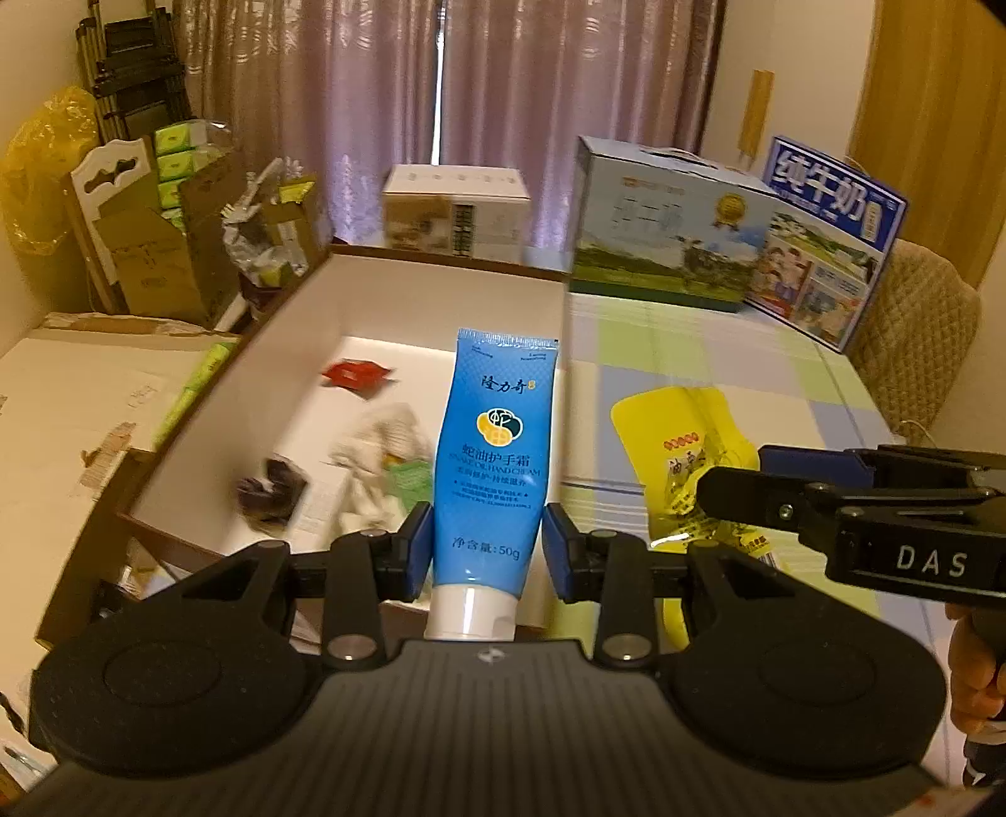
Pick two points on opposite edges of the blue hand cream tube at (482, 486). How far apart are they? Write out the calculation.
Physical span ≈ 3.8 cm
Opposite edges: (434, 482), (546, 492)
Apparent span = sqrt((546 - 434)^2 + (492 - 482)^2) = 112 px
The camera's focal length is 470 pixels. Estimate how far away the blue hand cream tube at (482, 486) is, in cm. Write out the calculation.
Depth = focal length * physical span / apparent span = 470 * 3.8 / 112 = 15.9 cm
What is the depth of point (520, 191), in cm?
55.5
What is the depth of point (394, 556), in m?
0.104
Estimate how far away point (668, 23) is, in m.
0.975
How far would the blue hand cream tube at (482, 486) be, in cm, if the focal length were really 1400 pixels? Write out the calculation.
Depth = focal length * physical span / apparent span = 1400 * 3.8 / 112 = 47.5 cm
